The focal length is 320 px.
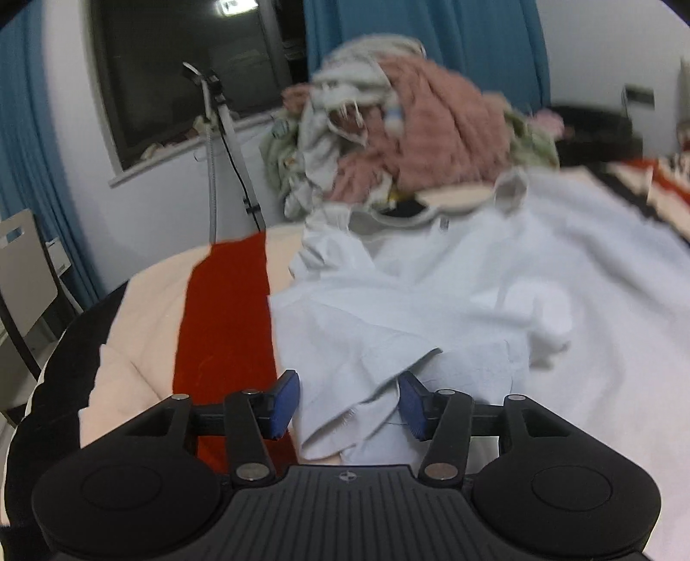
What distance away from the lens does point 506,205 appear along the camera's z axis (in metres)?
0.296

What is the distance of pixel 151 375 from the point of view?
0.190 m

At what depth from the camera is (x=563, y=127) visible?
1003 mm

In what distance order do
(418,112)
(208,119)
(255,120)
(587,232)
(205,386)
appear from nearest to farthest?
1. (205,386)
2. (587,232)
3. (418,112)
4. (208,119)
5. (255,120)

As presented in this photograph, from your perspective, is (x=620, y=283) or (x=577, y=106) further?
(x=577, y=106)

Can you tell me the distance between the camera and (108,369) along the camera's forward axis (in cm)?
19.1

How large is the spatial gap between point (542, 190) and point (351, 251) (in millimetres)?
245

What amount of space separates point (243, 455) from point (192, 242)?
1.458 metres

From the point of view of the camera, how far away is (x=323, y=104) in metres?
0.818

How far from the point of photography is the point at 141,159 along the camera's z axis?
1.142m

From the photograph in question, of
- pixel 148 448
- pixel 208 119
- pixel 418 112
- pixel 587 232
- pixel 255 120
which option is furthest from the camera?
pixel 255 120

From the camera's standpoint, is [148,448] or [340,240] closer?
[148,448]

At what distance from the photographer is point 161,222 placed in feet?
4.108

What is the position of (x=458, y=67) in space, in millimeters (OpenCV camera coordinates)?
(519, -1070, 1142)

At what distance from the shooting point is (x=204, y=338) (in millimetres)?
214

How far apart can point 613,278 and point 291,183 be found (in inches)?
39.69

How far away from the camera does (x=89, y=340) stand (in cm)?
24.5

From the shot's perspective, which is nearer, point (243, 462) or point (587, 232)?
point (243, 462)

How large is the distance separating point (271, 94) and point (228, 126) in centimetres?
47.3

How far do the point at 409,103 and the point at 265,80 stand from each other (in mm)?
798

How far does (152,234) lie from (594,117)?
2229 millimetres

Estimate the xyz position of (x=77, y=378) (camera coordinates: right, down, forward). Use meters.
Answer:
(-0.233, 0.070, 0.198)

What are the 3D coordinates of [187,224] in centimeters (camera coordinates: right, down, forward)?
(-70.9, -33.1, 128.5)
